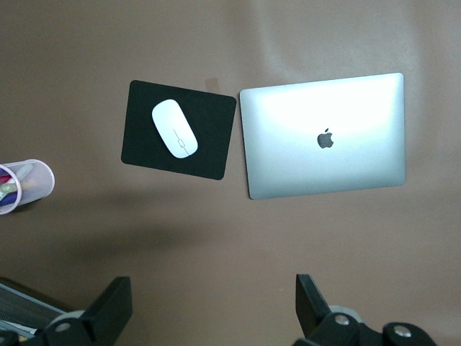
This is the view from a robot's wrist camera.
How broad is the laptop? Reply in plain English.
The laptop is roughly 0.209 metres across.

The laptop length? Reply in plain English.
The length of the laptop is about 0.302 metres.

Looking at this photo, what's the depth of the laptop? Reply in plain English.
In camera coordinates, the laptop has a depth of 0.524 metres.

